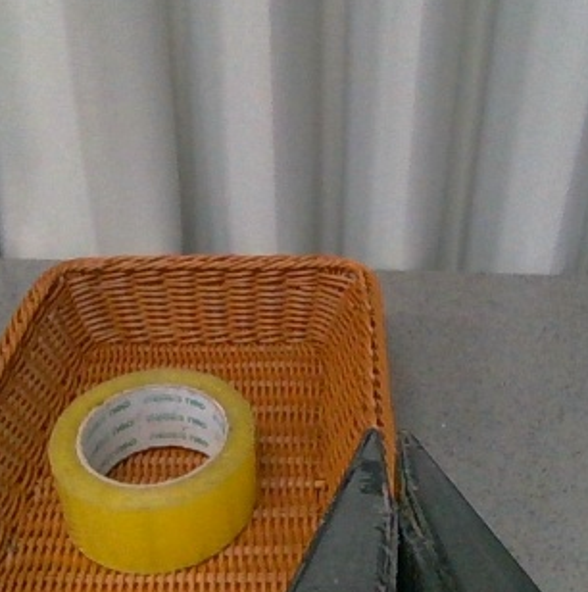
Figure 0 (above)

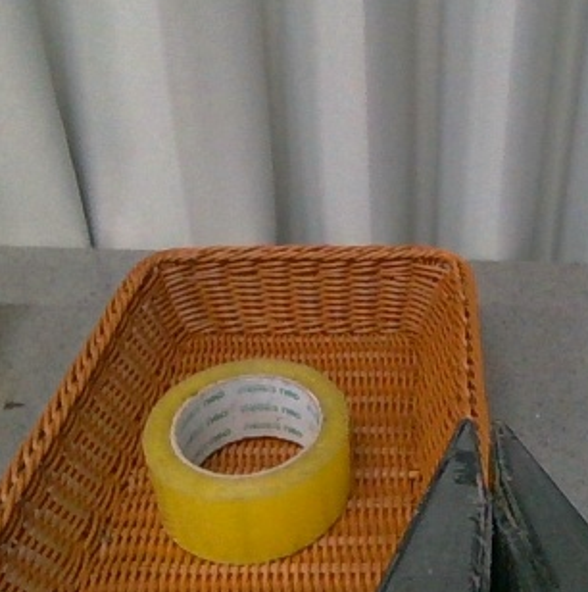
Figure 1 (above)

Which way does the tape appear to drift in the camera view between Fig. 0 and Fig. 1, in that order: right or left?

Right.

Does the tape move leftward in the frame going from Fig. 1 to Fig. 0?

Yes.

